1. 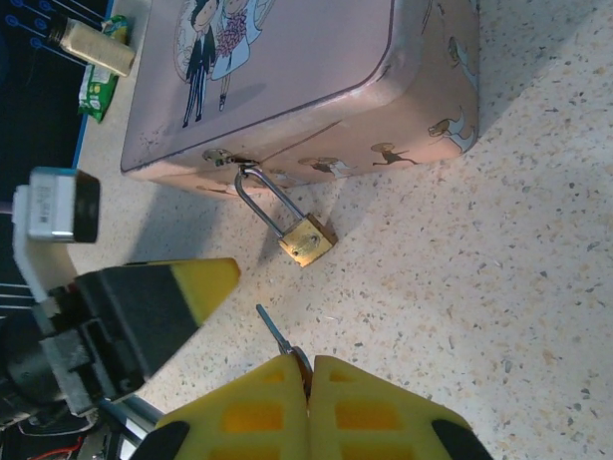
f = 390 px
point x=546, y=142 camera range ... 0.179 m
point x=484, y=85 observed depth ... 0.204 m
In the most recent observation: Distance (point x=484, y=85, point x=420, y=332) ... 0.134 m
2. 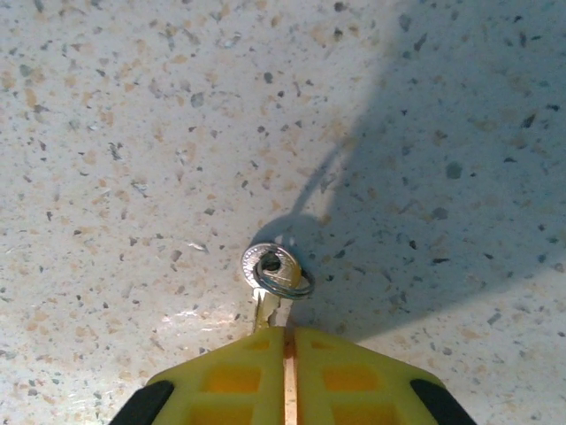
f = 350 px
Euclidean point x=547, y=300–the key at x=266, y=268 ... 0.068 m
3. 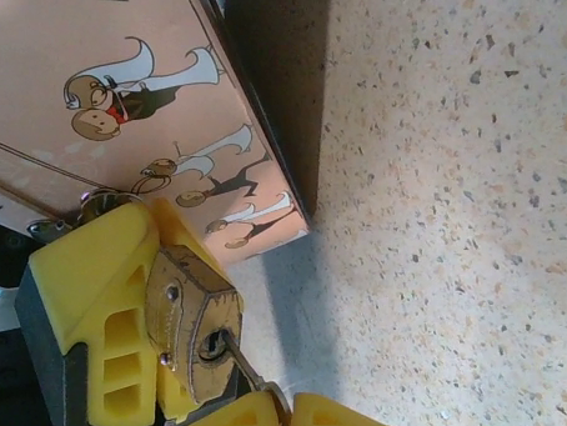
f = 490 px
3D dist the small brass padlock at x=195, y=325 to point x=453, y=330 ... 0.098 m
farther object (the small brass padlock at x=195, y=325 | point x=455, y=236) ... Point x=455, y=236
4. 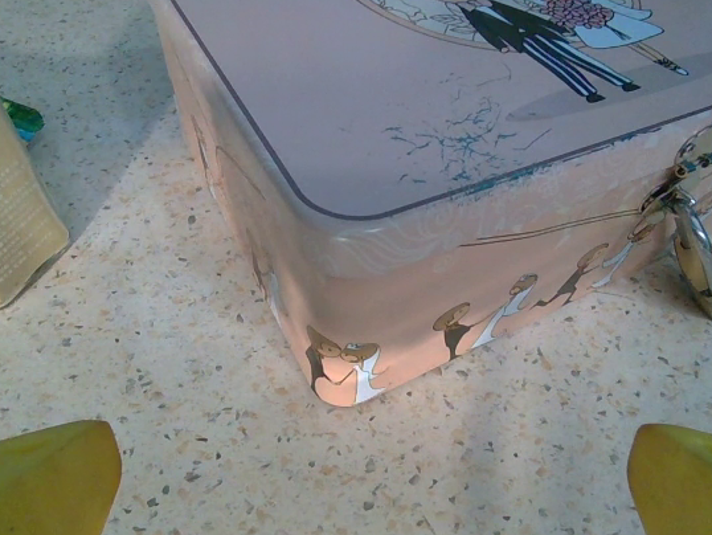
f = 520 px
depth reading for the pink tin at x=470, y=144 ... 0.126 m
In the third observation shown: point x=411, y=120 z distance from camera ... 0.158 m
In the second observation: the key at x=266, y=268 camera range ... 0.089 m
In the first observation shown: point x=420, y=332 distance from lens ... 0.201 m
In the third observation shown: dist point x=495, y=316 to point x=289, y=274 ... 0.204 m
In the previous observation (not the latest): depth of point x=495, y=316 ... 0.141 m
